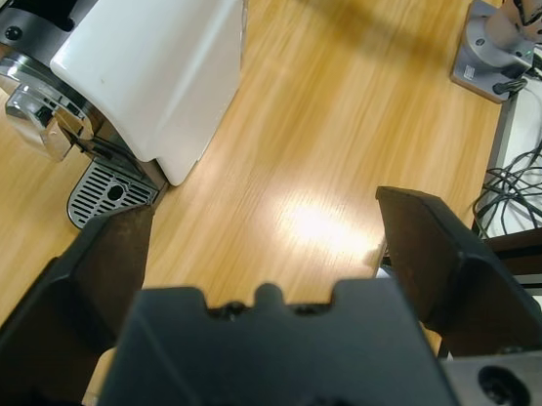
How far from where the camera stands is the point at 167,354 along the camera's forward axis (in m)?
0.045

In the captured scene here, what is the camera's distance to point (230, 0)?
0.900ft

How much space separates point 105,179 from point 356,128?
13.40 inches

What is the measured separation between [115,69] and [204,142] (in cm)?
18.6

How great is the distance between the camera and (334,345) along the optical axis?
0.045 metres

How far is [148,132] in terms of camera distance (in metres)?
0.237

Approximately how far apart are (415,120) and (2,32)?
0.469m

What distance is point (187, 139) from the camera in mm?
315

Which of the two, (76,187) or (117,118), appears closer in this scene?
(117,118)

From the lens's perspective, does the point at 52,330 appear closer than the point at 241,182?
Yes

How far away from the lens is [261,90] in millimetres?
428

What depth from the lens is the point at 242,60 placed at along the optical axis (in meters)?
0.438

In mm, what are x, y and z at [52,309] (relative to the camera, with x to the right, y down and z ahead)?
(-53, 26, 67)

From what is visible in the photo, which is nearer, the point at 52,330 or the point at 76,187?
the point at 52,330

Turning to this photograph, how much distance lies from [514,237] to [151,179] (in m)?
0.337

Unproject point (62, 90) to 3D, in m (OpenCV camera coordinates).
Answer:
(-0.133, -0.072, 0.186)

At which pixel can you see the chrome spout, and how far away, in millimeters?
(44,121), 190 millimeters

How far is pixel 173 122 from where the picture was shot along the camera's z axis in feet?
0.875
